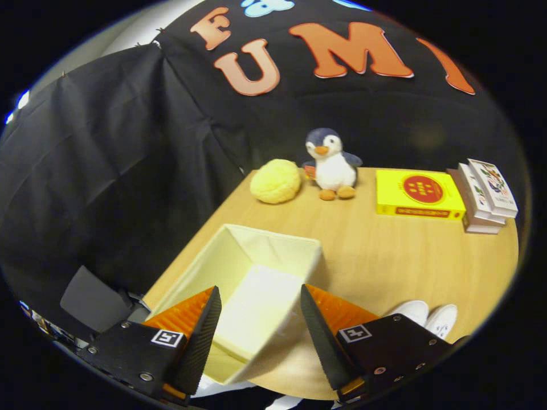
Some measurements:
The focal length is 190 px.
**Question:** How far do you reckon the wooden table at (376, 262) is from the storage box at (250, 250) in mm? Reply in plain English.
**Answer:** The distance is about 265 millimeters.

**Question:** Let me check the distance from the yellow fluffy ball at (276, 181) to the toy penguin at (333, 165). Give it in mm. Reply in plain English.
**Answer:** Approximately 173 millimeters.

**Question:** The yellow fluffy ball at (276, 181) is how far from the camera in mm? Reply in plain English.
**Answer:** I'd say 541 millimeters.

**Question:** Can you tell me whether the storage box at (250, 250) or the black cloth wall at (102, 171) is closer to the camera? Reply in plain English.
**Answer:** Should be the storage box.

